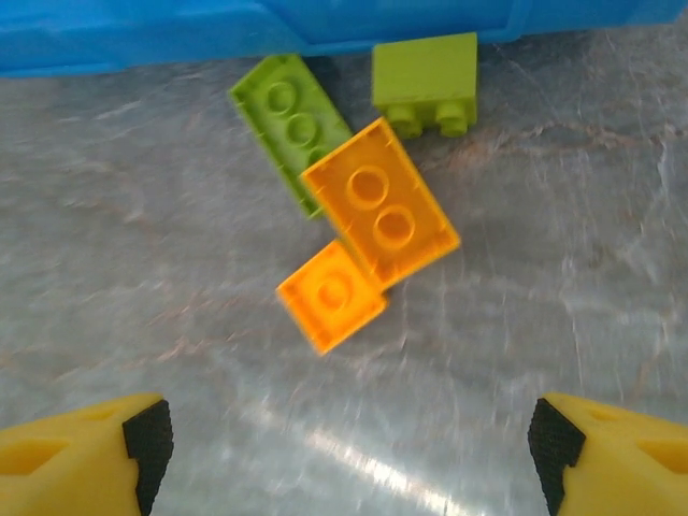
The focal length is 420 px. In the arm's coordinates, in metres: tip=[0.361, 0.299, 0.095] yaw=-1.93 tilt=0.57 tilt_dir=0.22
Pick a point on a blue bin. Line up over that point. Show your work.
Blue bin: at (48, 37)
Going straight down, the gripper lands at: (412, 347)
Offset right in the image ≈ -0.121 m
Offset up in the image ≈ 0.116 m
Image right, in the arm's axes = (cos(yaw), sin(yaw)) = (cos(-1.93), sin(-1.93)) = (-0.352, -0.936)
Image up, in the arm's axes = (-sin(yaw), cos(yaw)) = (0.936, -0.352)
Move = offset right * image right + offset up * image up = -0.121 * (-0.352, -0.936) + 0.116 * (0.936, -0.352) = (0.151, 0.072) m
Target = tip + move = (0.361, 0.299) + (0.151, 0.072) = (0.512, 0.371) m
Length of the move = sqrt(0.151^2 + 0.072^2) = 0.167 m
Lined up before the move (within 0.02 m)? 0.167 >= 0.02, so no
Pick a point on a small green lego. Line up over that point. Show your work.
Small green lego: at (424, 77)
Going straight down, the gripper lands at: (412, 347)
Offset right in the image ≈ 0.010 m
Offset up in the image ≈ 0.090 m
Image right, in the arm's axes = (cos(yaw), sin(yaw)) = (cos(-1.93), sin(-1.93)) = (-0.352, -0.936)
Image up, in the arm's axes = (-sin(yaw), cos(yaw)) = (0.936, -0.352)
Move = offset right * image right + offset up * image up = 0.010 * (-0.352, -0.936) + 0.090 * (0.936, -0.352) = (0.081, -0.041) m
Target = tip + move = (0.361, 0.299) + (0.081, -0.041) = (0.442, 0.258) m
Length of the move = sqrt(0.081^2 + (-0.041)^2) = 0.091 m
Lined up before the move (within 0.02 m)? 0.091 >= 0.02, so no
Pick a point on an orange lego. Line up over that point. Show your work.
Orange lego: at (330, 298)
Going straight down, the gripper lands at: (412, 347)
Offset right in the image ≈ -0.030 m
Offset up in the image ≈ 0.019 m
Image right, in the arm's axes = (cos(yaw), sin(yaw)) = (cos(-1.93), sin(-1.93)) = (-0.352, -0.936)
Image up, in the arm's axes = (-sin(yaw), cos(yaw)) = (0.936, -0.352)
Move = offset right * image right + offset up * image up = -0.030 * (-0.352, -0.936) + 0.019 * (0.936, -0.352) = (0.028, 0.021) m
Target = tip + move = (0.361, 0.299) + (0.028, 0.021) = (0.389, 0.320) m
Length of the move = sqrt(0.028^2 + 0.021^2) = 0.035 m
Lined up before the move (within 0.02 m)? 0.035 >= 0.02, so no
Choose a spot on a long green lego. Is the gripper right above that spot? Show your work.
Long green lego: at (292, 117)
Going straight down, the gripper lands at: (412, 347)
Offset right in the image ≈ -0.043 m
Offset up in the image ≈ 0.089 m
Image right, in the arm's axes = (cos(yaw), sin(yaw)) = (cos(-1.93), sin(-1.93)) = (-0.352, -0.936)
Image up, in the arm's axes = (-sin(yaw), cos(yaw)) = (0.936, -0.352)
Move = offset right * image right + offset up * image up = -0.043 * (-0.352, -0.936) + 0.089 * (0.936, -0.352) = (0.098, 0.009) m
Target = tip + move = (0.361, 0.299) + (0.098, 0.009) = (0.459, 0.308) m
Length of the move = sqrt(0.098^2 + 0.009^2) = 0.098 m
Lined up (within 0.02 m)? 0.098 >= 0.02, so no
